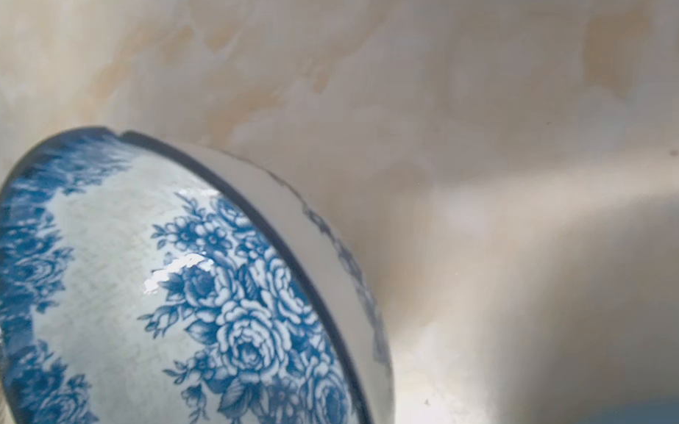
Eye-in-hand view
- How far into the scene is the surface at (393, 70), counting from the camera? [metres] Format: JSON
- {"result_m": 0.136}
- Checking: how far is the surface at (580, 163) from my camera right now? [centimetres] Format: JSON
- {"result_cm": 12.4}
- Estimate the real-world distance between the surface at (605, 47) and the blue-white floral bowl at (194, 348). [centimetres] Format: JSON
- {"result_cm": 13.3}
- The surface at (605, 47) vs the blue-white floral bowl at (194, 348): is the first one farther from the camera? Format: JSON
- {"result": false}
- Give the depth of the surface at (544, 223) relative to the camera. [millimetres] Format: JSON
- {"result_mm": 132}
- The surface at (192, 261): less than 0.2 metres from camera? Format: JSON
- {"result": true}
